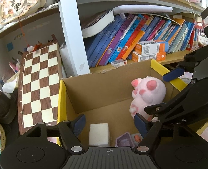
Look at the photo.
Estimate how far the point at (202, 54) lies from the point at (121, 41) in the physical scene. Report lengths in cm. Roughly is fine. The distance is about 32 centimeters.
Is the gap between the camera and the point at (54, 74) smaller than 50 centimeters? Yes
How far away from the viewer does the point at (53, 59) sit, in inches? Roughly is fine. It's roughly 12 inches from the lens.
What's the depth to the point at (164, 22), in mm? Around 394 millimeters.
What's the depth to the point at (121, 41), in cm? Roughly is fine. The camera is 41 centimeters from the point at (121, 41).
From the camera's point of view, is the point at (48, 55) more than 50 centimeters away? No
